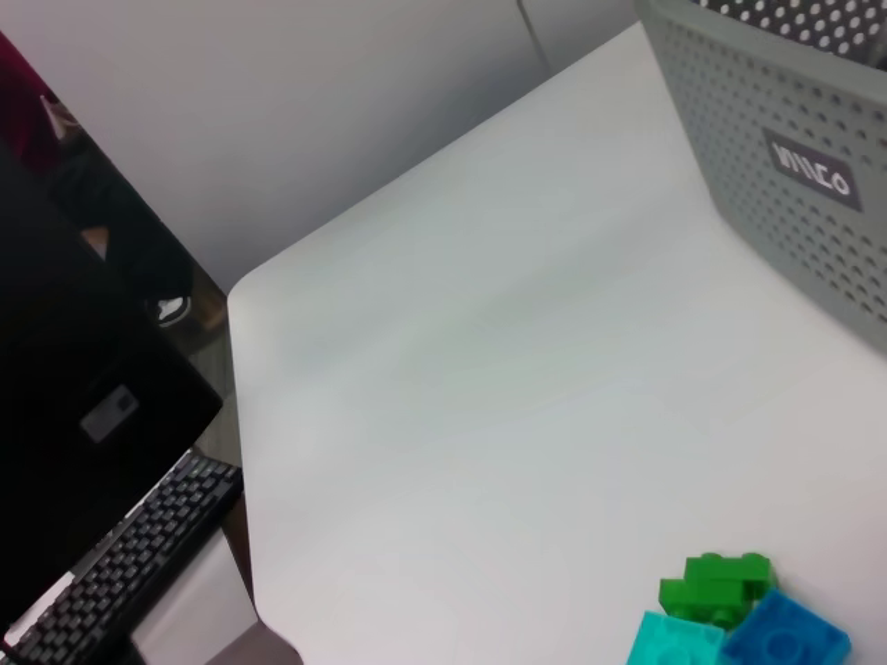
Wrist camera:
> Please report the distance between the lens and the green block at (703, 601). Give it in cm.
31.2
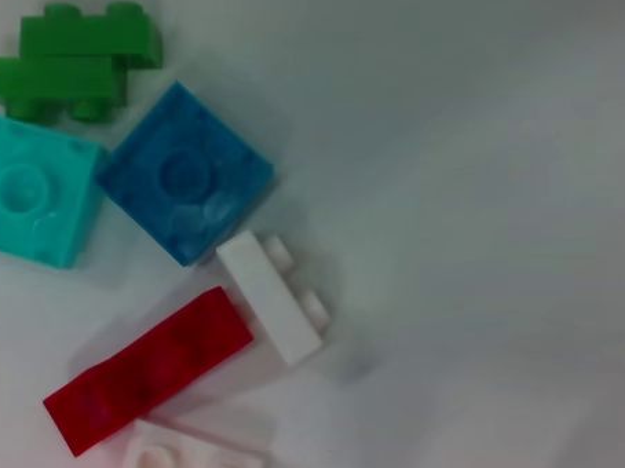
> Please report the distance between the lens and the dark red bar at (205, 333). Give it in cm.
19.1
